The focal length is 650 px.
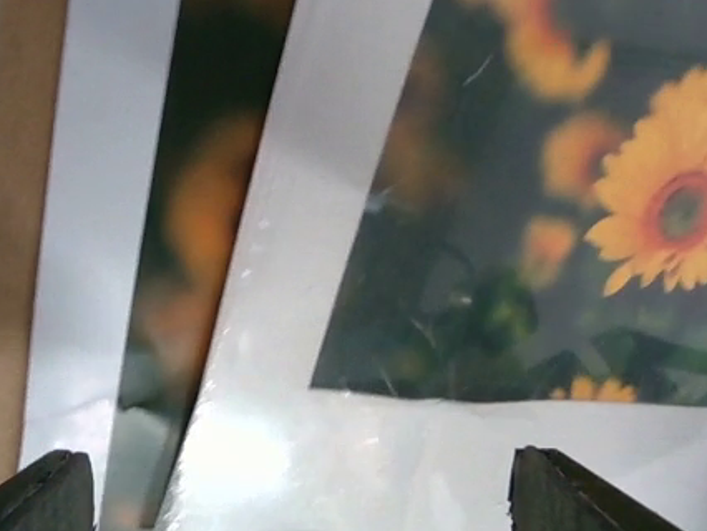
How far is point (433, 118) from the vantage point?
0.442 feet

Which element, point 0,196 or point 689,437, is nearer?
point 0,196

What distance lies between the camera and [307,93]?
12.1 cm

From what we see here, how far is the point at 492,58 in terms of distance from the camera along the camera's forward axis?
0.136m

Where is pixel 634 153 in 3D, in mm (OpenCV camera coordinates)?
(68, -27, 164)

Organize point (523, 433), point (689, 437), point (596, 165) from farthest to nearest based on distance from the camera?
point (689, 437)
point (523, 433)
point (596, 165)

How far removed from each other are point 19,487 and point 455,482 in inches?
4.98

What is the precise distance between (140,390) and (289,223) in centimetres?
4.4

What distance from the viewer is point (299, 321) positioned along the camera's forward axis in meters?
0.137

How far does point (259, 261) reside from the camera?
0.419 feet

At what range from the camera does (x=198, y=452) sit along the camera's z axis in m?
0.136

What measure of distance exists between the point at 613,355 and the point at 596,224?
4.3 centimetres

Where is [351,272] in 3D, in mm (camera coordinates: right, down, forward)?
(-1, 2, 139)

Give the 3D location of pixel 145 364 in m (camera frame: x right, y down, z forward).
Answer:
(-0.041, 0.019, 0.124)

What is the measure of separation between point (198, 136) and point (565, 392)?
125 millimetres

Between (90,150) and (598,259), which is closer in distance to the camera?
(90,150)

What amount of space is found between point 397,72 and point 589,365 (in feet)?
0.337

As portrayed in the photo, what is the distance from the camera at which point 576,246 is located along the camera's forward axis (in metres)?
0.166

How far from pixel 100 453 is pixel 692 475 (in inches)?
7.86

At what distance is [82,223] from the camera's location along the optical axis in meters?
0.109

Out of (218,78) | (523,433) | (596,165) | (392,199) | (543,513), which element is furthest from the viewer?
(523,433)

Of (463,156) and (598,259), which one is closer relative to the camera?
(463,156)

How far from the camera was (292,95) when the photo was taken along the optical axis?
4.72 inches
